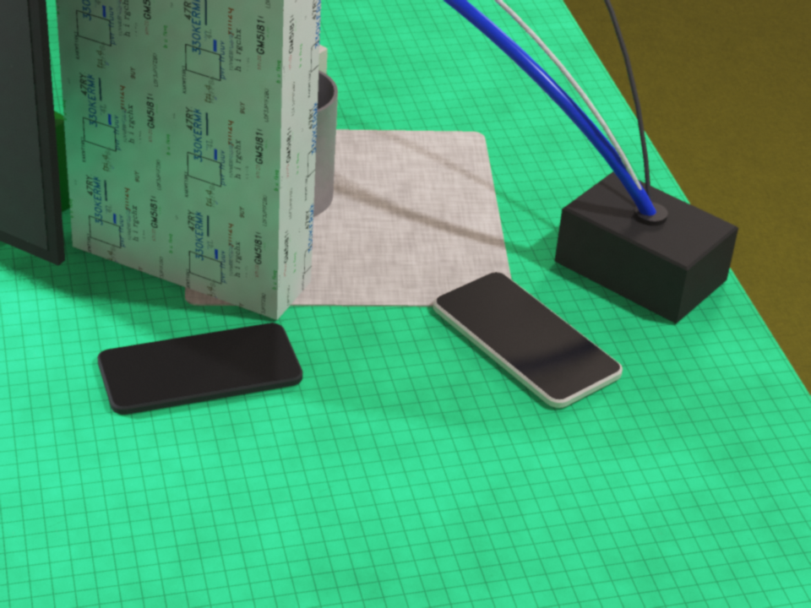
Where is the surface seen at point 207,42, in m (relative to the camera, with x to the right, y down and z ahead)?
(-0.145, -0.191, 1.286)

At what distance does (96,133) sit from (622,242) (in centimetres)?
43.2

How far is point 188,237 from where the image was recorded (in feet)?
4.61

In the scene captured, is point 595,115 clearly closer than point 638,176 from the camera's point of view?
Yes

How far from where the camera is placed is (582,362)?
4.540ft

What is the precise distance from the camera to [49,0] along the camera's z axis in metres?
1.80

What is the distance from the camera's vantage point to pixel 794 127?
10.811ft

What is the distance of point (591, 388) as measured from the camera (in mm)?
1363

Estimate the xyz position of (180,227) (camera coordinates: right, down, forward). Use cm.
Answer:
(-18.0, -6.1, 140.4)

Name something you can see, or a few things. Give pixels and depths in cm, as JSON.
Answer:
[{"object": "phone", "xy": [198, 368], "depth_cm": 135.3}]

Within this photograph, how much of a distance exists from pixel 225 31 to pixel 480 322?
0.32 meters

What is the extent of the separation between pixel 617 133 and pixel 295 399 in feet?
1.61

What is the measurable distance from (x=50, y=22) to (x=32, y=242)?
1.720ft

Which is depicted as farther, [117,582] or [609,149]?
[609,149]

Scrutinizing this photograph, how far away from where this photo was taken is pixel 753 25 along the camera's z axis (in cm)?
359.3

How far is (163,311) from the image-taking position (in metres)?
1.42

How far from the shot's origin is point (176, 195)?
1.39 meters

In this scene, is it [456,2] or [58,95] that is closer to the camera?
[456,2]
